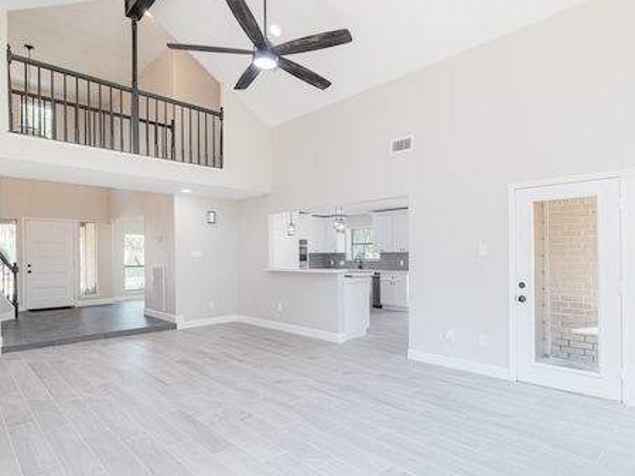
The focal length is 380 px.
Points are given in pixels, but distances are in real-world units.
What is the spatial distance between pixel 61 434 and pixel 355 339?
3979 mm

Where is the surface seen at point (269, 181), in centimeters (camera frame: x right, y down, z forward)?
(-86, -102, 718)

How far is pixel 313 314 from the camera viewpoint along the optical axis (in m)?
6.28

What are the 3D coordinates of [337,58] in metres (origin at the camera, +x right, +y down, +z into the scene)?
(0.28, -2.33, 5.15)

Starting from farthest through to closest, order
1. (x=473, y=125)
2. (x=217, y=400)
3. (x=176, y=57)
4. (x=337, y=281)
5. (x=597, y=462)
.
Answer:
(x=176, y=57) → (x=337, y=281) → (x=473, y=125) → (x=217, y=400) → (x=597, y=462)

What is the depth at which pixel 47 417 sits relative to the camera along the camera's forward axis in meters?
3.25

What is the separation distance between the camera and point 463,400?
3378mm

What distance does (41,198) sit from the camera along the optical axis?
9351mm

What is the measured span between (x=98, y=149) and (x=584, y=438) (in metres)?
6.13

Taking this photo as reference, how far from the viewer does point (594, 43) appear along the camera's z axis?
340 centimetres

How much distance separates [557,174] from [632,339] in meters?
1.62

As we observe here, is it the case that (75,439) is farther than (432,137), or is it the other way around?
(432,137)

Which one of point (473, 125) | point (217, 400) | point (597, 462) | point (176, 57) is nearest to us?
point (597, 462)

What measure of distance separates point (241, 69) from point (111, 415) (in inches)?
204

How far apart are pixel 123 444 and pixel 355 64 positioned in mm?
4815

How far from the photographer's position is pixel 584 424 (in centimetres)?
283

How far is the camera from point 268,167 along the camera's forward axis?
23.5ft

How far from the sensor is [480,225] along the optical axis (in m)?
4.14

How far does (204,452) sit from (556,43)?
15.2ft

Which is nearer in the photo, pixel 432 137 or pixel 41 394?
pixel 41 394

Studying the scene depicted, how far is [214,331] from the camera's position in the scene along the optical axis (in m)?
6.81

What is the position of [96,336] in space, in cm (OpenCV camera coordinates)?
(-351, 160, 624)

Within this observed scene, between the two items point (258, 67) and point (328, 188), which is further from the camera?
point (328, 188)
